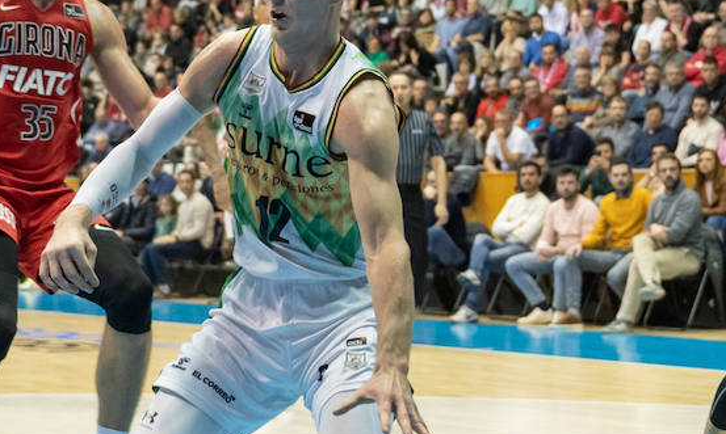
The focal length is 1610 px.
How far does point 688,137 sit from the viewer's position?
574 inches

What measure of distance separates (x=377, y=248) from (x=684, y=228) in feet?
34.2

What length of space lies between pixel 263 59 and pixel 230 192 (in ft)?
1.41

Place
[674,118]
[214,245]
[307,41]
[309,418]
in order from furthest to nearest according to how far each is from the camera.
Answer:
[214,245] → [674,118] → [309,418] → [307,41]

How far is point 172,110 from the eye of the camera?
4.13 metres

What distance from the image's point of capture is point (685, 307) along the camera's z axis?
14.4 meters

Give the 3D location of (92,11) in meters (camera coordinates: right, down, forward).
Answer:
(-0.95, -0.73, 5.61)

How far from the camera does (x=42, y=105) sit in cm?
544

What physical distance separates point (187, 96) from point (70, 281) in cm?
60

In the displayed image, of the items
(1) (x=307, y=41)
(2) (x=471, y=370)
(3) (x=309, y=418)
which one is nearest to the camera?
(1) (x=307, y=41)

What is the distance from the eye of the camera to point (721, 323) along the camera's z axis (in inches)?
560

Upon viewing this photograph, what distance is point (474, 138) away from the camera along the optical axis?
1638cm

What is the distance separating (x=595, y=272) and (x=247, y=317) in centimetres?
1132

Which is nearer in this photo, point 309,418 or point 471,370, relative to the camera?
point 309,418

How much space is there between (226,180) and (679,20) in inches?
476

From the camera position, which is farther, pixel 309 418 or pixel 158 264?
pixel 158 264

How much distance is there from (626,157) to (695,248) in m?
1.40

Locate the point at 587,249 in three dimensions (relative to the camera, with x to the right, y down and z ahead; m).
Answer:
(2.00, 0.29, 14.70)

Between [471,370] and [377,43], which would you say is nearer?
[471,370]

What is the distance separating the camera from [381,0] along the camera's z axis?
68.5 feet

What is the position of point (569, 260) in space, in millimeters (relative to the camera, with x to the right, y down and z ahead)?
(1842, 389, 14700)

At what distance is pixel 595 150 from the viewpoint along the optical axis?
15.0 metres

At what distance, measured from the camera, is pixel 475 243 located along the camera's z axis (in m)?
15.6
